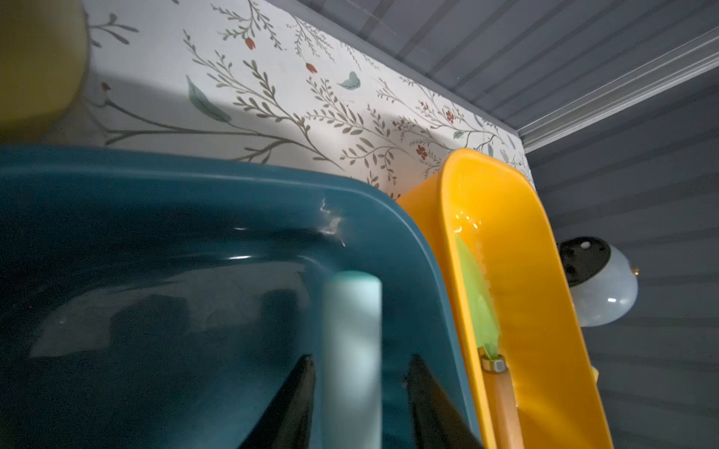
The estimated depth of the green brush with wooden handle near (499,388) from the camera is 7.3 inches.
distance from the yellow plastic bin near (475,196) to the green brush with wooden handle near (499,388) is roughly 5.6 inches
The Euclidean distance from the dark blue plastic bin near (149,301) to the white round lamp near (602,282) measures 13.1 inches.
